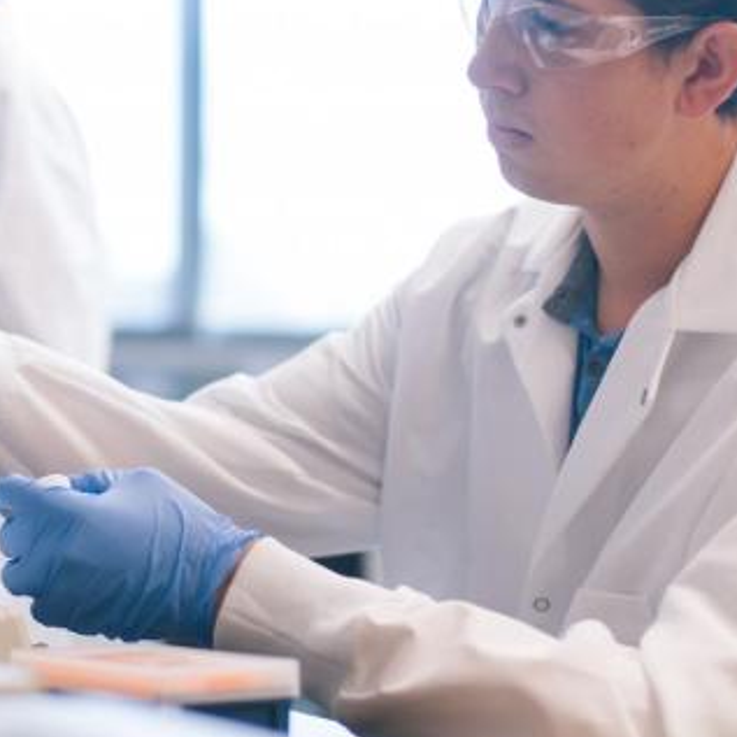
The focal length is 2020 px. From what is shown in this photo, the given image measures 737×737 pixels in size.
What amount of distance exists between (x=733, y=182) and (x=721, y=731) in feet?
2.11

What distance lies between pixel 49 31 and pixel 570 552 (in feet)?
12.7

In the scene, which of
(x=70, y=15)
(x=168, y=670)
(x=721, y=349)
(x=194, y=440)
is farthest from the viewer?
(x=70, y=15)

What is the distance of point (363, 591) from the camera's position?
1.38m

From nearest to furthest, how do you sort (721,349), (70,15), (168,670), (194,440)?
(168,670) → (721,349) → (194,440) → (70,15)

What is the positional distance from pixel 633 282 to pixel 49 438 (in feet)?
1.93

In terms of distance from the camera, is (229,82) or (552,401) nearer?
(552,401)

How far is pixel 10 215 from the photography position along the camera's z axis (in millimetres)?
2686

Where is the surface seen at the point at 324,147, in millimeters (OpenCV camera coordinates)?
(-124, -622, 5677)

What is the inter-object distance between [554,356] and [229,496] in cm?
39

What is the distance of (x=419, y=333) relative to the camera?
208 centimetres

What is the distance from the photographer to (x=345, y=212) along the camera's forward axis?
570 centimetres

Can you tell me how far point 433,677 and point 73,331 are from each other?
1606 mm

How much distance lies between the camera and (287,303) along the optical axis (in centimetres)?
575

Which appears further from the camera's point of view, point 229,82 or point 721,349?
point 229,82

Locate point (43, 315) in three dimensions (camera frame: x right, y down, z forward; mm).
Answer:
(-434, -71, 2707)

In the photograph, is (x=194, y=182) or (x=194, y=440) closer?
(x=194, y=440)

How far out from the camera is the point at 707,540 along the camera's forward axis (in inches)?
59.1

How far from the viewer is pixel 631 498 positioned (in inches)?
68.2

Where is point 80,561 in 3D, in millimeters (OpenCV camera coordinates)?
(-205, 138, 1448)

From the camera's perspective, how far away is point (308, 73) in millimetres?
5674

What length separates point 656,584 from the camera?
163 centimetres

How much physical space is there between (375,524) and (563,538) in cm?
46
